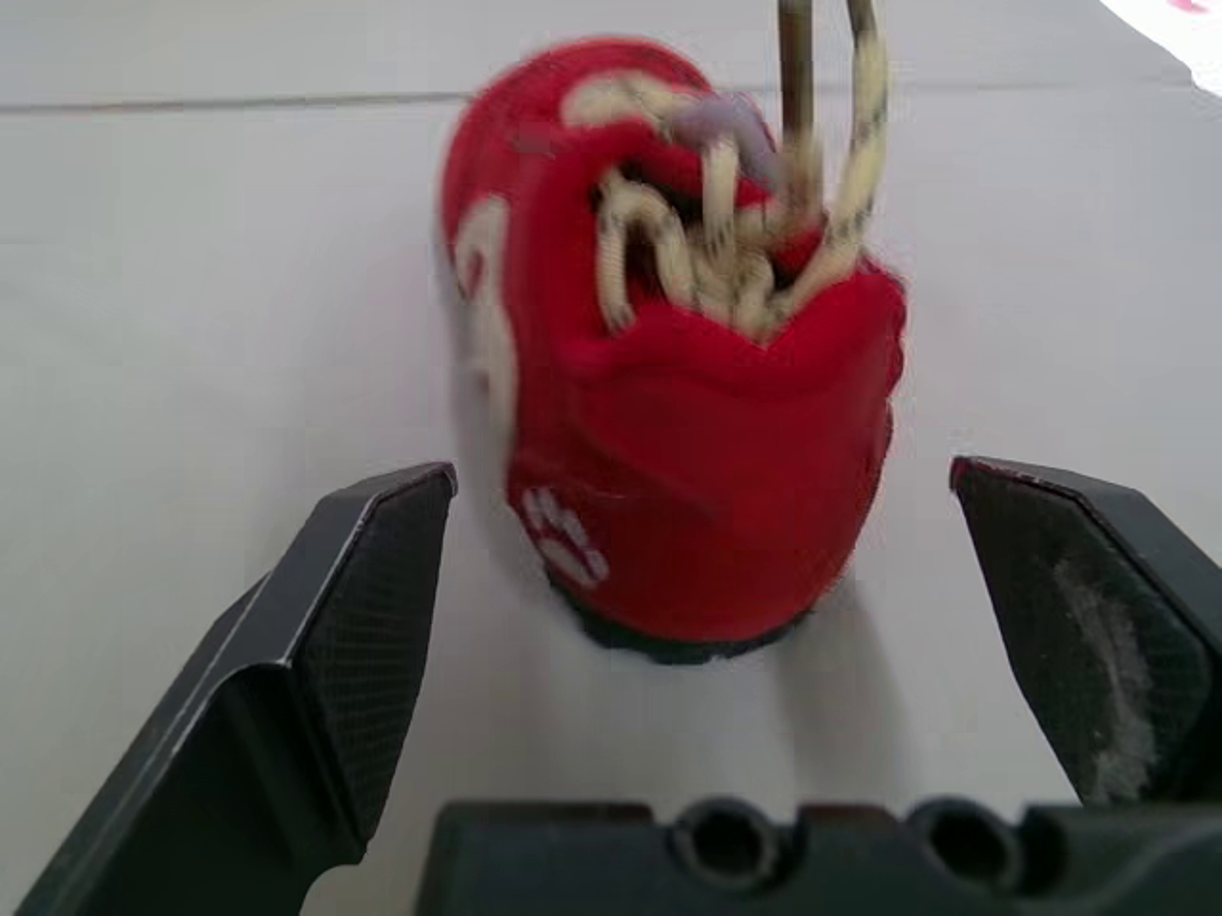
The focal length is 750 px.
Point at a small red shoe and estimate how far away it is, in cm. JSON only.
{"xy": [694, 418], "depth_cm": 8.5}
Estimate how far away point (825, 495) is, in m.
0.097
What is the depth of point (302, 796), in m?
0.065
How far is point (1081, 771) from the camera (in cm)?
7.2
